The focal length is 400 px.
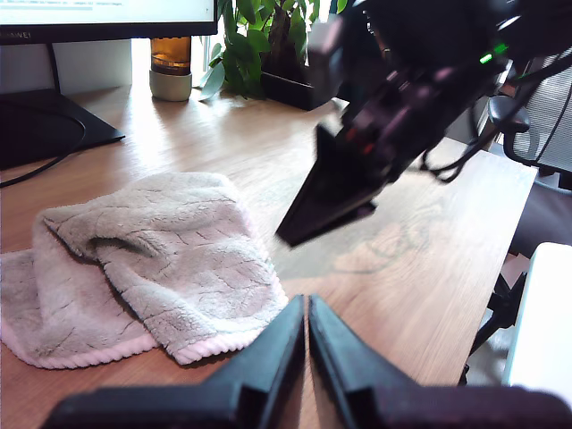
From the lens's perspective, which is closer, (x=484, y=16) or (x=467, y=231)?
(x=484, y=16)

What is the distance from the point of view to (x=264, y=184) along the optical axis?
0.47 meters

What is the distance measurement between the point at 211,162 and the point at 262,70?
11.11 inches

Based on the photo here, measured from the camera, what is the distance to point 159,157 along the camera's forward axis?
478 millimetres

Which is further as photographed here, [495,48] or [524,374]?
[524,374]

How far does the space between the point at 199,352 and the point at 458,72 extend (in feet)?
0.79

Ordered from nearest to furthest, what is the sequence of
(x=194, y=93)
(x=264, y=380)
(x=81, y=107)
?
(x=264, y=380)
(x=81, y=107)
(x=194, y=93)

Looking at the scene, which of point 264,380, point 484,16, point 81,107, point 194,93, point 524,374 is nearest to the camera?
point 264,380

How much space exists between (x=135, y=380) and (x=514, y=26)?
31.7cm

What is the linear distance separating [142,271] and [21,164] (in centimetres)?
23.0

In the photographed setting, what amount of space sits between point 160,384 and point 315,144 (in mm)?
180

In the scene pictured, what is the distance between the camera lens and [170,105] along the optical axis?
2.010 ft

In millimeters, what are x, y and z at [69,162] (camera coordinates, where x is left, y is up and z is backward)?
(238, 61, -434)

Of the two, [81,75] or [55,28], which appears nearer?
[55,28]

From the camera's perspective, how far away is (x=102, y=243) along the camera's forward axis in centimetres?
27.6

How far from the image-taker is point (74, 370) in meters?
0.24

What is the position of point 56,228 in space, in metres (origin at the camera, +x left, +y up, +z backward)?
(0.154, -0.006, -0.266)

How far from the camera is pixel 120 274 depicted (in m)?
0.27

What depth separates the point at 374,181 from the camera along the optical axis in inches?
10.18

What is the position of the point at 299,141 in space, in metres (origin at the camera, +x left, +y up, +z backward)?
(-0.011, 0.113, -0.587)

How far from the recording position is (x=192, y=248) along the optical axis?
31.4 centimetres

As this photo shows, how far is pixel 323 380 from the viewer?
0.10 m

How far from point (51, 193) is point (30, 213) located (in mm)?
35
